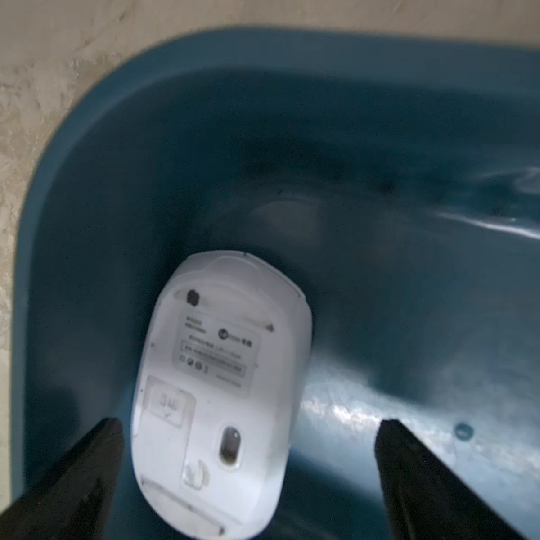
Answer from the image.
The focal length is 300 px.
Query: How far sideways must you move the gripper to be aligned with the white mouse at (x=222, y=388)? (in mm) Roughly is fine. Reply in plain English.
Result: About 9 millimeters left.
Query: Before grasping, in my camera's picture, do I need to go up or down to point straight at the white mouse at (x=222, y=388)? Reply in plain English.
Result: Up from the camera's view.
